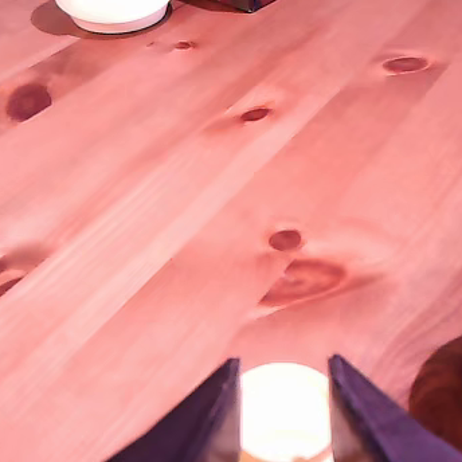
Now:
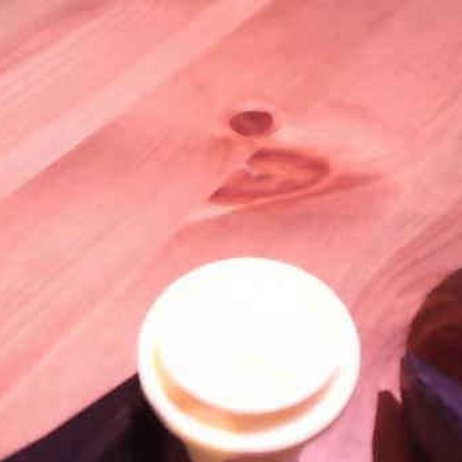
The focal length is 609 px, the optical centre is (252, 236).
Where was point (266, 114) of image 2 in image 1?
[295, 232]
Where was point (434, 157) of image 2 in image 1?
[423, 259]
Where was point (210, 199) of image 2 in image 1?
[260, 302]
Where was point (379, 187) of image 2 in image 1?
[382, 285]
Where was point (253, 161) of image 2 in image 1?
[289, 271]
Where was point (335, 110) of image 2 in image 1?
[346, 226]
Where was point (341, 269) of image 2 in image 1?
[359, 349]
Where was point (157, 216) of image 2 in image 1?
[225, 318]
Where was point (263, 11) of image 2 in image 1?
[287, 147]
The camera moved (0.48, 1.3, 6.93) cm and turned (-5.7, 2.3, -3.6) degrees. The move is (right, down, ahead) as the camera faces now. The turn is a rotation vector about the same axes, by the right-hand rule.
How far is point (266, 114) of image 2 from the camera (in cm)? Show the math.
Match in image 1: (295, 232)
Lens distortion: small
Corrected for the turn = (295, 232) rotated by (5.7, -2.3, 3.6) degrees = (273, 173)
Shift in y = 173 - 114 = 59 px
Pixels from centre = 173 - 236 = -63 px
Depth = (focal length × move down - pixels from centre × move ahead) / shift = (609 × 1.3 - (-63) × 6.93) / 59 = (791.7 - (-436.59)) / 59 = 1228.29 / 59 = 20.8 cm
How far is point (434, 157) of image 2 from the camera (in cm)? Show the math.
Match in image 1: (423, 259)
Lens distortion: small
Corrected for the turn = (423, 259) rotated by (5.7, -2.3, 3.6) degrees = (397, 208)
Shift in y = 208 - 157 = 51 px
Pixels from centre = 208 - 236 = -28 px
Depth = (focal length × move down - pixels from centre × move ahead) / shift = (609 × 1.3 - (-28) × 6.93) / 51 = (791.7 - (-194.04)) / 51 = 985.74 / 51 = 19.3 cm
